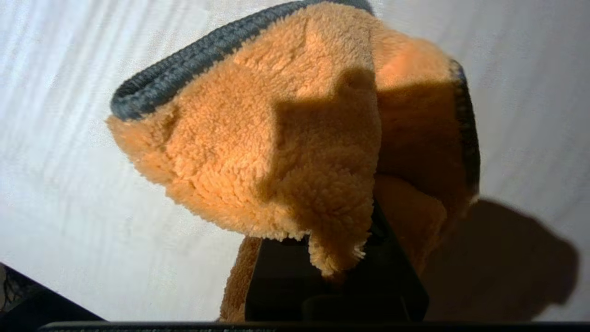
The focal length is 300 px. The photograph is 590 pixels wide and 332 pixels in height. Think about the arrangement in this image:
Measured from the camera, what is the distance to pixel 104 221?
189 millimetres

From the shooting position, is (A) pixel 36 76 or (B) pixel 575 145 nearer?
(B) pixel 575 145

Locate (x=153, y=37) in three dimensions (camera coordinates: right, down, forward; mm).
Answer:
(-78, -72, 163)

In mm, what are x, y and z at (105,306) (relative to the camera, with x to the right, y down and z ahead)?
(-127, 93, 200)

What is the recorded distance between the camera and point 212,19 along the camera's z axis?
0.157 metres

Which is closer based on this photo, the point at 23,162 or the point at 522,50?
the point at 522,50

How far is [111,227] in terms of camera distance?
189mm

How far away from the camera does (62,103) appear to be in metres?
0.179

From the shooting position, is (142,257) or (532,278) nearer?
(532,278)

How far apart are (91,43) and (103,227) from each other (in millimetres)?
111

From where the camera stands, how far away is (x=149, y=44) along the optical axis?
0.165 m

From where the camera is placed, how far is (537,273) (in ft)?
0.499

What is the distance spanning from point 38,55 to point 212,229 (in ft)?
0.482

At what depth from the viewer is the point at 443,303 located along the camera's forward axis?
16.3cm

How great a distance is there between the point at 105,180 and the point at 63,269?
7.4 cm

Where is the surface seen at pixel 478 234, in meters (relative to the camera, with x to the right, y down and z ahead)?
(0.095, 0.034, 0.154)

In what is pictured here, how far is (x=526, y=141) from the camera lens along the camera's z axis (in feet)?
0.469

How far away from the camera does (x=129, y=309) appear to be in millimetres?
197

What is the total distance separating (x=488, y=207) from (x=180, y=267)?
0.585 feet

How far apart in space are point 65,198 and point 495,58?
0.258 m

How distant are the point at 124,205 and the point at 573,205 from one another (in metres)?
0.245
